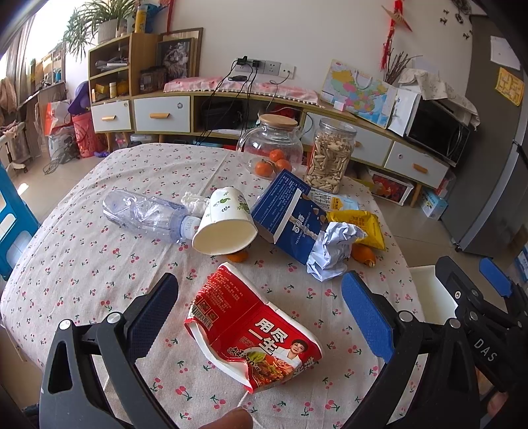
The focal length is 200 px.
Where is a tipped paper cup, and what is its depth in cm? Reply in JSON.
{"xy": [226, 224], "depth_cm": 22.9}
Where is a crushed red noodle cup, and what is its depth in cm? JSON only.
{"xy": [254, 333], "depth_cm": 17.1}
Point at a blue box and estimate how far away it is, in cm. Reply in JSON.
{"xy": [290, 218], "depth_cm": 26.5}
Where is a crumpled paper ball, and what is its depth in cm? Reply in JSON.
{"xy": [333, 247], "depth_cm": 24.5}
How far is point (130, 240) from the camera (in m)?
0.27
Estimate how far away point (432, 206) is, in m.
0.99
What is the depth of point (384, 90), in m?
0.80
